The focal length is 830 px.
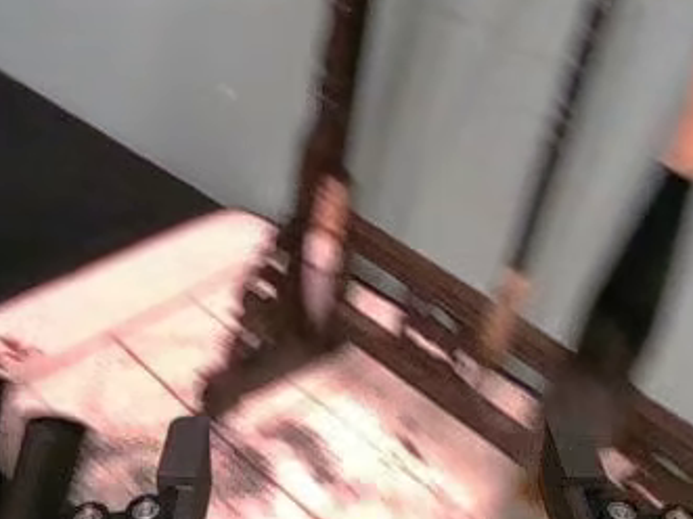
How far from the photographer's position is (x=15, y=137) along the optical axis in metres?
0.588

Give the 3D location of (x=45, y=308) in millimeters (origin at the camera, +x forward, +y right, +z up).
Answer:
(456, -166, -27)

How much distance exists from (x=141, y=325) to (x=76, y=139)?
208 millimetres

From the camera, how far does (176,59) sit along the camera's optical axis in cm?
62.4

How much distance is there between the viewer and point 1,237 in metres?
0.498

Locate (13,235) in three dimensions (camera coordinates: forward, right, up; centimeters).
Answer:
(50.1, -20.3, 1.5)

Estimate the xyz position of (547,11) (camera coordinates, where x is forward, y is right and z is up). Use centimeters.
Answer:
(44.1, 11.0, 13.6)

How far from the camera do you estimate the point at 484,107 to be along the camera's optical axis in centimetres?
49.0

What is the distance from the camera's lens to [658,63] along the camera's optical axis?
411mm

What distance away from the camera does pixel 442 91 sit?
501mm

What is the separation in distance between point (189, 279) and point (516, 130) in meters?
0.211

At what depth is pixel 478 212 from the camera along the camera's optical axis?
0.524 meters

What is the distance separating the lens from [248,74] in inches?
22.96

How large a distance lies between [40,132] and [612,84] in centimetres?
40.3

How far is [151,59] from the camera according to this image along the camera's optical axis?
0.641 meters
